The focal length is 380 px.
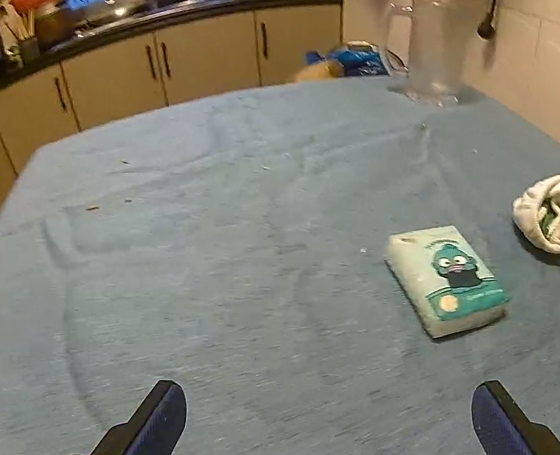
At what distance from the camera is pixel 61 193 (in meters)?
0.37

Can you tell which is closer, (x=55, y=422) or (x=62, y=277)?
(x=55, y=422)

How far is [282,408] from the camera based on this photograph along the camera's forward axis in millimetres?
176

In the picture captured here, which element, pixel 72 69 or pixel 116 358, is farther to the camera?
pixel 72 69

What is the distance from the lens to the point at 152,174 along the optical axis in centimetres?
37.5

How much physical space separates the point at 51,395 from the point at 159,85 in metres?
1.34

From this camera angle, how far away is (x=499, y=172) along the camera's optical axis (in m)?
0.34

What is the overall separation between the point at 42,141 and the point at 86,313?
4.625 feet

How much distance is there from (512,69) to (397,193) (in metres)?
0.53

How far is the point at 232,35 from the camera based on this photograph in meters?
1.28

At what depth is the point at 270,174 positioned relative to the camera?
0.35 meters

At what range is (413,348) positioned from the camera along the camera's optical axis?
19.6 centimetres

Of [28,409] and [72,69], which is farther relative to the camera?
[72,69]

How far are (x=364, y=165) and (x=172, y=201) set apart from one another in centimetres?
18.0

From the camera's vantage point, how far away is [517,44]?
56.4cm

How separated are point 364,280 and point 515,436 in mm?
174

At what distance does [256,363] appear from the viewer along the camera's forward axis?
19.9cm

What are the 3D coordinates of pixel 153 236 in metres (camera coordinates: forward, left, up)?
(0.295, 0.102, -0.005)

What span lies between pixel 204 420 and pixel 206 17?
1.38 meters

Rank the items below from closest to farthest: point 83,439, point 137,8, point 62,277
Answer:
point 83,439 < point 62,277 < point 137,8

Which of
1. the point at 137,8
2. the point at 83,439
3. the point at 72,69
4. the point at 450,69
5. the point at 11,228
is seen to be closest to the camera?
the point at 83,439

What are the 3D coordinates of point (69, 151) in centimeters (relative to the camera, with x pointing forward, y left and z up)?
(45.6, 28.8, 11.0)

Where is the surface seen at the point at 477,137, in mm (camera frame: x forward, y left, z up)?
(401, -229, 114)
